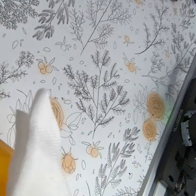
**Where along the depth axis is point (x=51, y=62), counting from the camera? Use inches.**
10.8 in

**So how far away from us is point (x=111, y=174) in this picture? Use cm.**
28.3 cm

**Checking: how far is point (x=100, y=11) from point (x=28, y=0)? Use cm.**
11.0 cm

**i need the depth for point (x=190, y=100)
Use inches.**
16.1 in

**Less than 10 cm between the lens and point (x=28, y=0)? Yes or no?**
no

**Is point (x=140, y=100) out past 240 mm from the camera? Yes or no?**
yes

